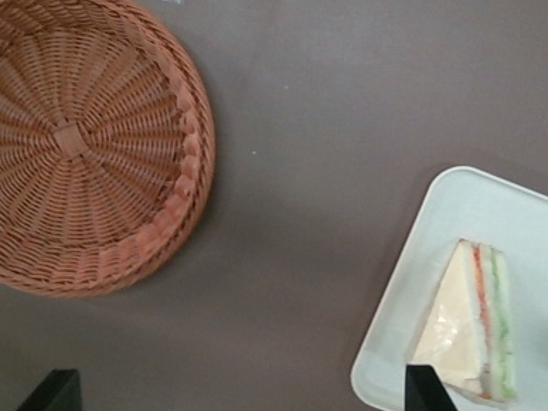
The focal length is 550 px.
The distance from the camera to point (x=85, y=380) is twenty-four inches.
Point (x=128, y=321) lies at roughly twenty-three inches from the camera.
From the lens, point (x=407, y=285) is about twenty-two inches away.
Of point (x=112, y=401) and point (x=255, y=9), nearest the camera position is point (x=255, y=9).
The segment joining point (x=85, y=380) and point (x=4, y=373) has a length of four inches.
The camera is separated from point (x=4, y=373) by twenty-four inches.
